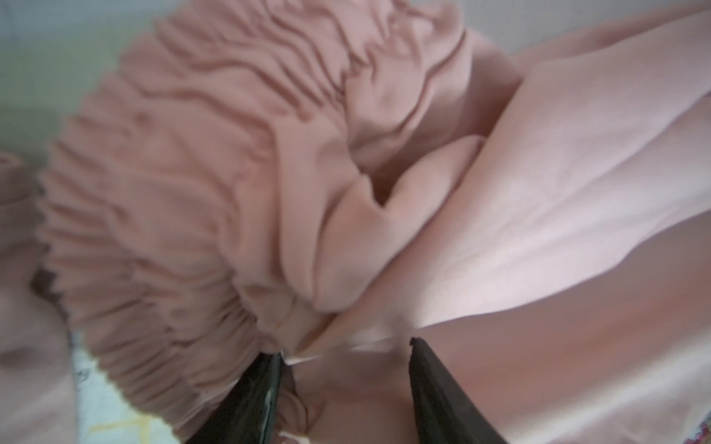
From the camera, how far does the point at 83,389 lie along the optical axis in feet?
0.298

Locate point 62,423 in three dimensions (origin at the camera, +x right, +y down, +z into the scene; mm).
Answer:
(-98, 68, 86)

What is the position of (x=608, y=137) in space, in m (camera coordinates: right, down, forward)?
(0.081, -0.022, 0.077)

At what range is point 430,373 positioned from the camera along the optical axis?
0.245 feet

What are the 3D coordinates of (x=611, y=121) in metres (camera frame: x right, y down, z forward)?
(0.082, -0.026, 0.077)

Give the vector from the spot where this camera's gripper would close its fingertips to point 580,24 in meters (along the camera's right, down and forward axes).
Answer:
(0.097, -0.124, 0.008)

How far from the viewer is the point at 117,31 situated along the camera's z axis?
0.225 ft

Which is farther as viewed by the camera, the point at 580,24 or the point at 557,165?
the point at 580,24

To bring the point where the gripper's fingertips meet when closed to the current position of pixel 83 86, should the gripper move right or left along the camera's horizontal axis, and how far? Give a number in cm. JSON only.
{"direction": "left", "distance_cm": 7.3}

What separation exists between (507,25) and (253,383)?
0.143m

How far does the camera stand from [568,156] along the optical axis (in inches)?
2.99

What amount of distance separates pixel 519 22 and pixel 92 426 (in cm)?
21.7

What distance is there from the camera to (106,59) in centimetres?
7.0

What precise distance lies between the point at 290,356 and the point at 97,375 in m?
0.071

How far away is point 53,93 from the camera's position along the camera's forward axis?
6.8 cm

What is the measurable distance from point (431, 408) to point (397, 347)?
0.035m

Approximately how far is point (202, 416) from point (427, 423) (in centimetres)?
7.8

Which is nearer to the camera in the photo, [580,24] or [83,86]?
[83,86]

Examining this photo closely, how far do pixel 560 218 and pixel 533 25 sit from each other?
0.234 ft

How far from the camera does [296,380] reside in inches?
4.02

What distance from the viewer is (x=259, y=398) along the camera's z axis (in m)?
0.072

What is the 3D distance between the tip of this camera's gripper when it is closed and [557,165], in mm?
93

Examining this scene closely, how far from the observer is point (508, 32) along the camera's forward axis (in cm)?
9.4
